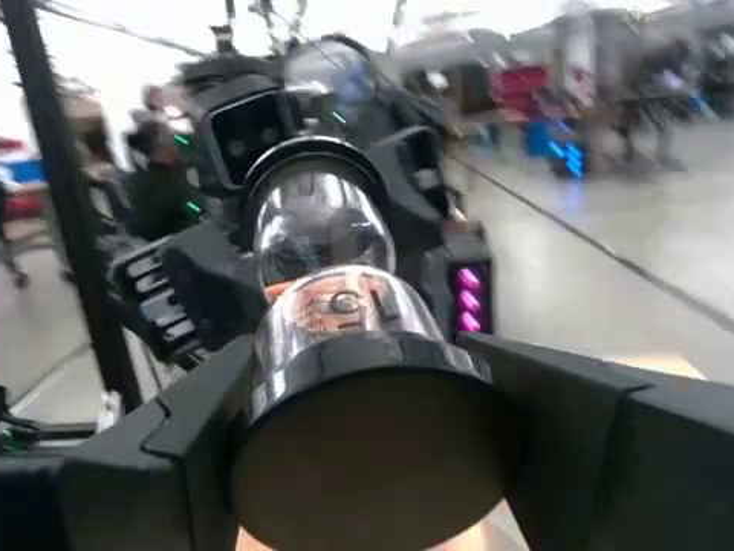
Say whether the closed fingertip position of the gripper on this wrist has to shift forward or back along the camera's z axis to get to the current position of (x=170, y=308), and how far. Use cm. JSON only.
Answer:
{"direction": "forward", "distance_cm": 13.3}

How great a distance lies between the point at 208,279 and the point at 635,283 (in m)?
3.382

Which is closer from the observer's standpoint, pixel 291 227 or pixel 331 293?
pixel 331 293

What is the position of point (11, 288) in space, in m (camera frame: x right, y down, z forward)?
(-3.368, 0.124, 4.373)

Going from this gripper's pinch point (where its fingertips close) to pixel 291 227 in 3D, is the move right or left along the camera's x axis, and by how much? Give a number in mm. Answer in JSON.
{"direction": "left", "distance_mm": 25}

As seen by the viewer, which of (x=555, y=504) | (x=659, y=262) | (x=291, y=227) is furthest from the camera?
(x=659, y=262)

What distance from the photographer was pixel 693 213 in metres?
4.233

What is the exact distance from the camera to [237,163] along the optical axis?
0.249 metres

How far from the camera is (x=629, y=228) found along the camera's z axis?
407.6 centimetres

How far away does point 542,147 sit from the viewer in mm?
5808

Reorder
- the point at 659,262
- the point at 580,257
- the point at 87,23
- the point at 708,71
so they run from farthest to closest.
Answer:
the point at 708,71 → the point at 87,23 → the point at 580,257 → the point at 659,262

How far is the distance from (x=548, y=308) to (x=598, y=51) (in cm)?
368.0

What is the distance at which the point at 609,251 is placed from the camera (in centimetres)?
367.7

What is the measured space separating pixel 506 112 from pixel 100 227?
5.655 metres

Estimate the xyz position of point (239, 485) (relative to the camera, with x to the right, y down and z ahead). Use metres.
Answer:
(-0.019, 0.031, 0.071)

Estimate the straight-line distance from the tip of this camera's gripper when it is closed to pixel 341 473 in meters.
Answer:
0.037

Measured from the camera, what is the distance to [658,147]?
5.589m

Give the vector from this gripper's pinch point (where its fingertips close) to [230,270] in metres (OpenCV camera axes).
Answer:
(-0.058, -0.020, 0.097)

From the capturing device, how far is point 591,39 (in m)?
5.305

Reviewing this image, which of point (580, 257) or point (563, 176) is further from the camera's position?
point (563, 176)

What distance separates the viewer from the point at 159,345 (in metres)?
0.242

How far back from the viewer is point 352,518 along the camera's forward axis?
0.079 metres

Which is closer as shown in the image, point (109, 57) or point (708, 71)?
point (109, 57)

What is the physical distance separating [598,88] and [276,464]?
624.6 centimetres

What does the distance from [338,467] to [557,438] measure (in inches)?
1.24

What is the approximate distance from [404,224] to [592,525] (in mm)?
151

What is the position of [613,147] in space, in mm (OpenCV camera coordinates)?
(2672, -1394, 5660)
